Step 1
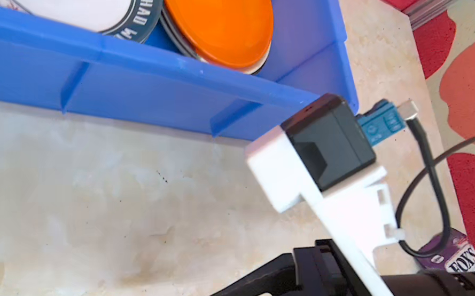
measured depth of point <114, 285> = 252 mm
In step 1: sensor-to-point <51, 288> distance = 221 mm
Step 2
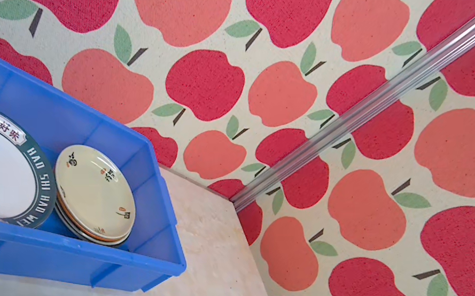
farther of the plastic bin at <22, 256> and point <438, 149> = point <438, 149>
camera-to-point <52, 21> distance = 548 mm
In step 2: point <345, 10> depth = 790 mm
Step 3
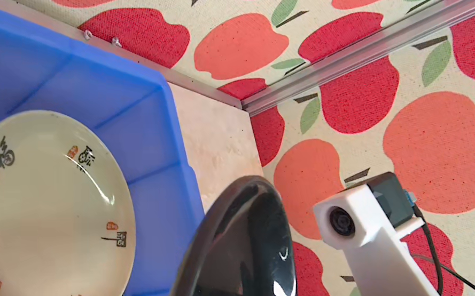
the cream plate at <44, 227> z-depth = 234 mm
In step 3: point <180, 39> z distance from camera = 524 mm
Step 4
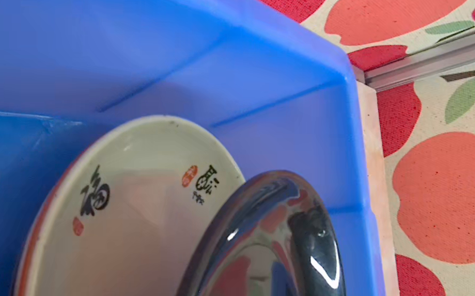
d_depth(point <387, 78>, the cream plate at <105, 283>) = 537 mm
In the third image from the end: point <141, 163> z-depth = 599 mm
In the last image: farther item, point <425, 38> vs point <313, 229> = point <425, 38>
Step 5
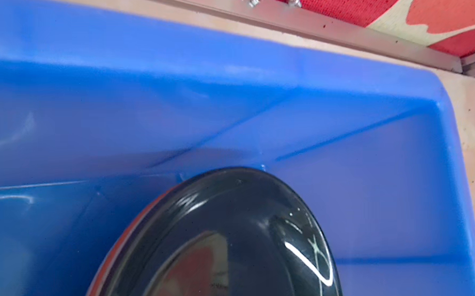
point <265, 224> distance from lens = 149 mm
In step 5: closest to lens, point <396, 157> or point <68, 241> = point <68, 241>
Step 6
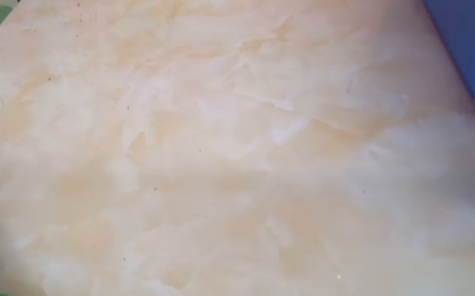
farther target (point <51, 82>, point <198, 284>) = point <51, 82>
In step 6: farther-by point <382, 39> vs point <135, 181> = 86 mm
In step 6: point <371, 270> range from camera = 146 mm
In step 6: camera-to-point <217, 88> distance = 225 mm
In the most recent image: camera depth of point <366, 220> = 162 mm
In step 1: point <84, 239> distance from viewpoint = 249 mm
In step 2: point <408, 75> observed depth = 957 mm
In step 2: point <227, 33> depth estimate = 713 mm
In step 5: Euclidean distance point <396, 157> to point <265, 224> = 75 mm
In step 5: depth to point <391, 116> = 188 mm
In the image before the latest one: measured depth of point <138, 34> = 73 mm
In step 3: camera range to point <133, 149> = 313 mm
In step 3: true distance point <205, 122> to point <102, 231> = 316 mm
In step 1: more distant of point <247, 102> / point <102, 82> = point <247, 102>
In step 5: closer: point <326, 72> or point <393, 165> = point <326, 72>
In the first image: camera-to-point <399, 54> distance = 750 mm
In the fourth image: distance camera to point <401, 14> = 519 mm
